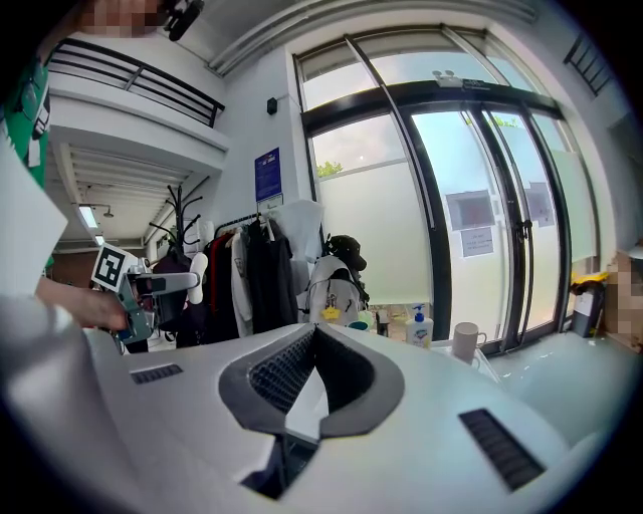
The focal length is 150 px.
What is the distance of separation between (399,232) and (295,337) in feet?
4.316

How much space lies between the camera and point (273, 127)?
121.7 centimetres

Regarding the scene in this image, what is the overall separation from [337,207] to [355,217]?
0.663 ft

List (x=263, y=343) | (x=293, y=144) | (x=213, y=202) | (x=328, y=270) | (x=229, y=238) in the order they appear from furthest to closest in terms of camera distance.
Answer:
1. (x=213, y=202)
2. (x=293, y=144)
3. (x=229, y=238)
4. (x=328, y=270)
5. (x=263, y=343)

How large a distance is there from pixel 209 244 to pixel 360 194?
1.320 metres

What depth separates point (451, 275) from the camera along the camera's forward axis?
1.003 m

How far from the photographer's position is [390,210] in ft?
3.958

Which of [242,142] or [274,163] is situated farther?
[242,142]

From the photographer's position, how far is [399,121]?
3.315 feet

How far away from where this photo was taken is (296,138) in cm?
121.7

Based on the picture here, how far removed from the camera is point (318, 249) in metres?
0.932

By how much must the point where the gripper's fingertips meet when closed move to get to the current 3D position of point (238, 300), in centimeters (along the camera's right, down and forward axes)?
(-48.9, 24.1, 73.5)

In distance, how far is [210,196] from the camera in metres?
1.675

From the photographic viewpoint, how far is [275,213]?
1046 mm

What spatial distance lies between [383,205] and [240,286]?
126.6 centimetres

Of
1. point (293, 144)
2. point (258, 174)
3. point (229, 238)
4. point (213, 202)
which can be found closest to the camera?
point (229, 238)

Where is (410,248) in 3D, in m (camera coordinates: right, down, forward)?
(0.756, -0.037, 1.152)

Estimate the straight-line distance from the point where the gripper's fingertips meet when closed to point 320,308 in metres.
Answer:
0.699

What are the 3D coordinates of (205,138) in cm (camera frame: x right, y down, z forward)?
(-132.9, -134.0, 125.5)

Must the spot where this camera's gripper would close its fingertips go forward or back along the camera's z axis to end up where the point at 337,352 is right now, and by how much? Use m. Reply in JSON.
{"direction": "back", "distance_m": 0.027}

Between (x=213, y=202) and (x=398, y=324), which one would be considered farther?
(x=213, y=202)

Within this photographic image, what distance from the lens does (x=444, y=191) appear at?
3.255 feet

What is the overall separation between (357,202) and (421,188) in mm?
558

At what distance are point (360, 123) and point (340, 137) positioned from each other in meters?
0.255

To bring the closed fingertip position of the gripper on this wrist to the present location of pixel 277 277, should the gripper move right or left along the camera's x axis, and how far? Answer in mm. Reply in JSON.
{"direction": "left", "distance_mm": 248}

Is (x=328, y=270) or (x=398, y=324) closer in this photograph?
(x=328, y=270)

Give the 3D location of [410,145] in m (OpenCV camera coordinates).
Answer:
(0.765, -0.911, 1.005)
